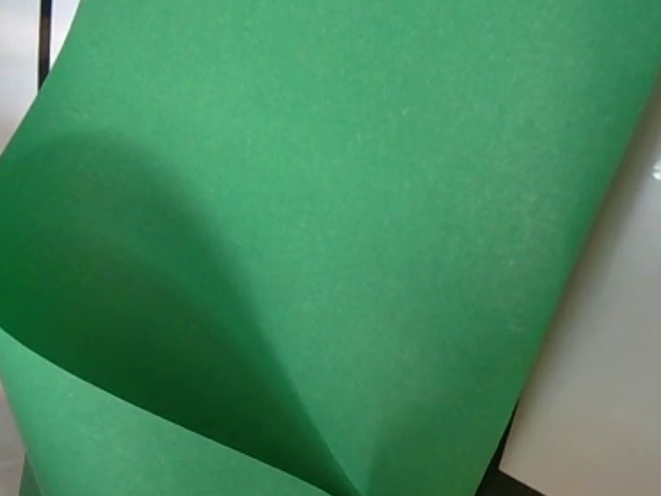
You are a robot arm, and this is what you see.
Question: In this picture, how far from the camera is the surface at column 39, row 116 in centimetres? Reply in plain English.
Answer: From where the picture was taken, the surface at column 39, row 116 is about 12.0 cm away.

Question: How much distance separates the camera from the surface at column 324, row 50 in centimetres? Reply in plain English.
Answer: Measured from the camera, the surface at column 324, row 50 is 8.3 cm away.

Question: depth of the surface at column 333, row 224
(Unit: centimetres) Reply in plain English.
Answer: Relative to the camera, the surface at column 333, row 224 sits at a depth of 8.6 cm.

Question: Camera distance of the surface at column 320, row 70 in centimetres? Reply in plain English.
Answer: The camera is separated from the surface at column 320, row 70 by 8.4 cm.

